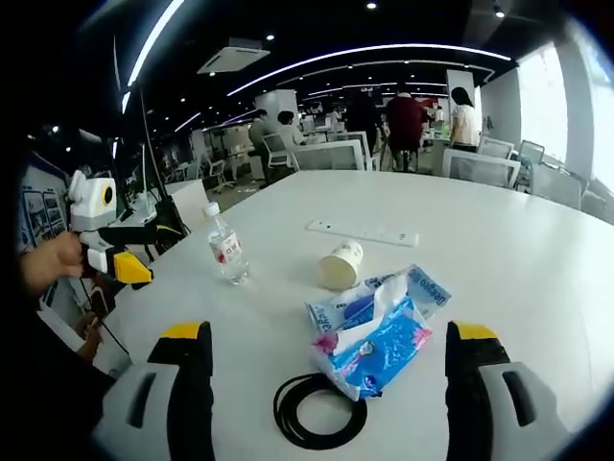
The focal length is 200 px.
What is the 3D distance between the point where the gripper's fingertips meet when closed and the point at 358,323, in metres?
0.158

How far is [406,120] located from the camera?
2172 mm

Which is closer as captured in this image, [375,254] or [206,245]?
[375,254]

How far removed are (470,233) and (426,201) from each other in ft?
0.759

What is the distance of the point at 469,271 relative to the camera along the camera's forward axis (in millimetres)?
342

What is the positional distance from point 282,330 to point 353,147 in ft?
3.383

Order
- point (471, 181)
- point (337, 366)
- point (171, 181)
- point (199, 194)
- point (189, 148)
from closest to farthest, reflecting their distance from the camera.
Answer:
point (337, 366)
point (471, 181)
point (199, 194)
point (171, 181)
point (189, 148)

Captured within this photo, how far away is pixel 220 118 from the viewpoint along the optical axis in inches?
180.69

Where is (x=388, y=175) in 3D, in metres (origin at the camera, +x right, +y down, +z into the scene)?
(0.316, -0.287, 0.948)

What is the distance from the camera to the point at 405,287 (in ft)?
0.772

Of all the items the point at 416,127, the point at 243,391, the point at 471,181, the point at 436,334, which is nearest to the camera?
the point at 243,391

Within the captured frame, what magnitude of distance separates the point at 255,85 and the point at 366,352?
6089 millimetres

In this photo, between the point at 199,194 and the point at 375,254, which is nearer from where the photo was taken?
the point at 375,254

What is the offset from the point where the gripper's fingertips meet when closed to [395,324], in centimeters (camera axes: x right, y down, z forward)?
(7.8, 5.9, 9.8)

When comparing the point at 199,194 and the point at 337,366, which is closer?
the point at 337,366

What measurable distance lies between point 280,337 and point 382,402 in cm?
18.6

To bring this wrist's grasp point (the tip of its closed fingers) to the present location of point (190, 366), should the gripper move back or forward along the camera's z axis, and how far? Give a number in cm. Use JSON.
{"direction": "back", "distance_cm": 7.2}

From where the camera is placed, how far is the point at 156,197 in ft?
2.263

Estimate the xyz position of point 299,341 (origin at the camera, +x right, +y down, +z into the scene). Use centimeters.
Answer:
(-3.8, 16.8, 28.2)

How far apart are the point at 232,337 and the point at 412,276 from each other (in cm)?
33.7

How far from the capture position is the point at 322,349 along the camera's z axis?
0.756ft

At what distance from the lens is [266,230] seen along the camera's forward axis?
2.004ft

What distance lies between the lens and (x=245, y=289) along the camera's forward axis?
15.52 inches

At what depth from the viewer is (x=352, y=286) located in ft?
1.162

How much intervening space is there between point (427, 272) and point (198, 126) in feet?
20.729

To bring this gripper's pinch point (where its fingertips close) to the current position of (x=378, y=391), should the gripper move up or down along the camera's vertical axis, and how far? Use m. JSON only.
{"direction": "down", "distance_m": 0.122}

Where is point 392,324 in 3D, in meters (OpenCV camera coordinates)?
(0.085, 0.113, 0.225)
